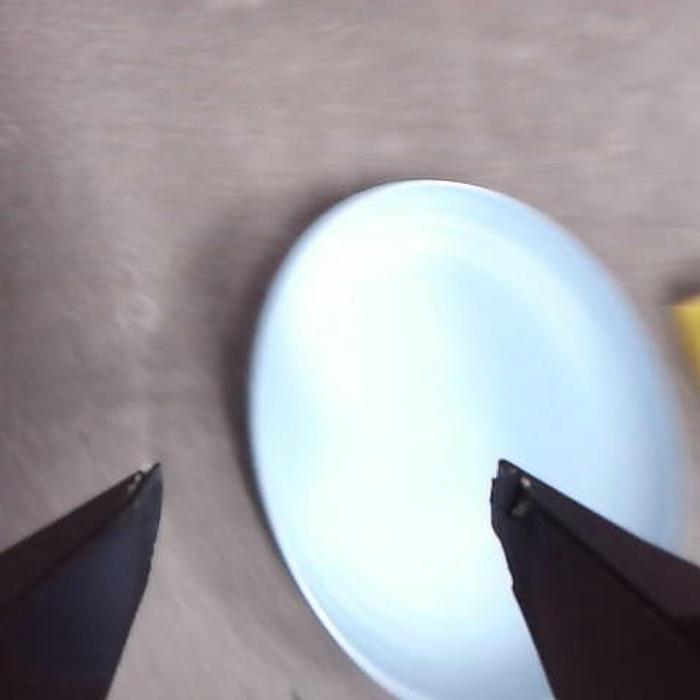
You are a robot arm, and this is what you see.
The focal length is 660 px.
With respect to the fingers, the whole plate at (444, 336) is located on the right.
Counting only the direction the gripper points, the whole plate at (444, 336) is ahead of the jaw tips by 0.15 m.
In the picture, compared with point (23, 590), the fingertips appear higher.
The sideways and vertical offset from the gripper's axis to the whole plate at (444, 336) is 0.05 m right and 0.02 m down.
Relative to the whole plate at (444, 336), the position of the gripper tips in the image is lower.
